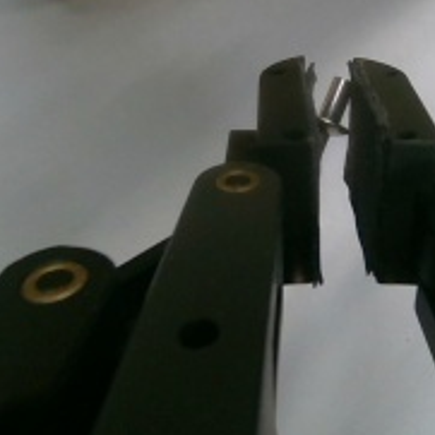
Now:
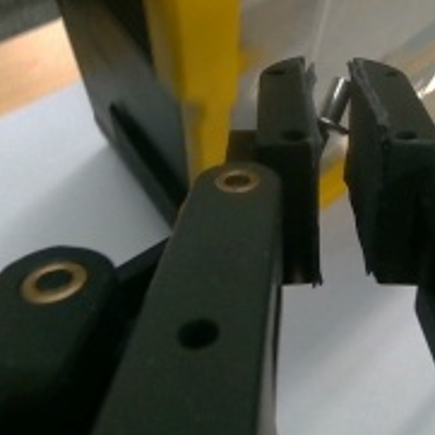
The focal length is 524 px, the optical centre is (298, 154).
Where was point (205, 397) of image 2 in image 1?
on the gripper
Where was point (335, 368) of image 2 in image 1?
hidden
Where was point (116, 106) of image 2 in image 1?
out of view
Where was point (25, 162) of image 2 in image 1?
out of view
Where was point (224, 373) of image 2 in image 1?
on the gripper
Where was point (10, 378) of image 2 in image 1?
on the gripper
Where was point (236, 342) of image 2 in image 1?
on the gripper
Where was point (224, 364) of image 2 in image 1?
on the gripper
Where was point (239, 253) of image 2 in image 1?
on the gripper
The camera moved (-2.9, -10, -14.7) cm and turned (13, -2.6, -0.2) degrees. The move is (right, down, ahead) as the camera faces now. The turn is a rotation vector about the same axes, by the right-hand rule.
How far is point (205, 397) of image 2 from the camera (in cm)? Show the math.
In image 1: it moves with the camera, so can't triangulate
Depth by eye ≈ 4.7 cm
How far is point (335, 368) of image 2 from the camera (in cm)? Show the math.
In image 1: hidden, so can't triangulate
Depth by eye ≈ 34.4 cm
